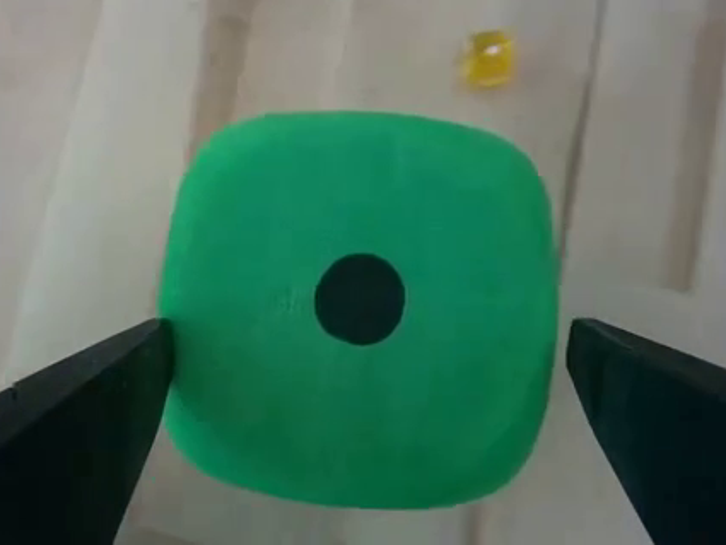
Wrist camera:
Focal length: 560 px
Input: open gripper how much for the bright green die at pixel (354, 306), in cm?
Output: 7.6 cm
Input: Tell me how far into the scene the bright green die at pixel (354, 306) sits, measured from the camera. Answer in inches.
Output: 4.1 in
